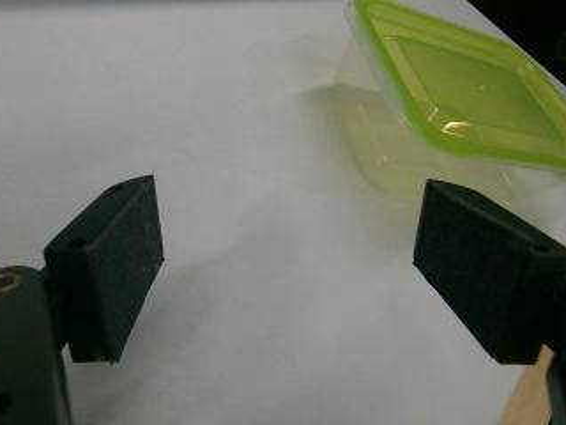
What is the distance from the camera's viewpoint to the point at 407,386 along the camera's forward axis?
0.15 metres

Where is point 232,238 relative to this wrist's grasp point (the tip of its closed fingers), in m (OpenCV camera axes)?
(-0.019, 0.014, 0.040)

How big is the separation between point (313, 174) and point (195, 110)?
6.4cm

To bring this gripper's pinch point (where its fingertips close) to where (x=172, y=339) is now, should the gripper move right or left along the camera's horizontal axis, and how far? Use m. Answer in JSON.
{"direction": "left", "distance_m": 0.034}

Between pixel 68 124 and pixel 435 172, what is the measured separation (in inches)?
7.81

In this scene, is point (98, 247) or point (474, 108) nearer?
point (98, 247)

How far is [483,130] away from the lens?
182 millimetres

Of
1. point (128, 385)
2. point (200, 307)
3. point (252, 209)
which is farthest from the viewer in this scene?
point (252, 209)

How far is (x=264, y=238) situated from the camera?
155 mm

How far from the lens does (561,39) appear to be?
1.129 feet

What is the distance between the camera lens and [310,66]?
0.24 m

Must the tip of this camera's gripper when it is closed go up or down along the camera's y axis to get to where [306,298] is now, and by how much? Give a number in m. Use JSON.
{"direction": "down", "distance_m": 0.037}

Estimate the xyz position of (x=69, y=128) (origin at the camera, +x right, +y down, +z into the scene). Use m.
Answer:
(-0.082, -0.032, 0.143)

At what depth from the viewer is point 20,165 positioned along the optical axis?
4.98 inches

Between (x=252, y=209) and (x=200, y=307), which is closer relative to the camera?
(x=200, y=307)

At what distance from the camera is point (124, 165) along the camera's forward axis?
14.5 cm

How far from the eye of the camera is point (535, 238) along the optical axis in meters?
0.08

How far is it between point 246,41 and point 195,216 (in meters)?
0.13

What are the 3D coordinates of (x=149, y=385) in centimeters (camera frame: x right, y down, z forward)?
(-3.8, 5.0, 10.8)

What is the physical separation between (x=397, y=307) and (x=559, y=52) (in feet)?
1.07

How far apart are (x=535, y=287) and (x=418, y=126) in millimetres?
93

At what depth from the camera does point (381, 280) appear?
17.0 centimetres

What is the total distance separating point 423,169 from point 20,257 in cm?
20.7

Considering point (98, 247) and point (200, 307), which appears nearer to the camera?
point (98, 247)

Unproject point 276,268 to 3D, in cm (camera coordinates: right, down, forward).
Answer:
(-0.3, 2.2, 14.9)

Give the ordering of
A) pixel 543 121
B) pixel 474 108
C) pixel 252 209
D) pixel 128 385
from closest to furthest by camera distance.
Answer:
1. pixel 128 385
2. pixel 252 209
3. pixel 474 108
4. pixel 543 121

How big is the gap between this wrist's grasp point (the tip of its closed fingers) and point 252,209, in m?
0.05
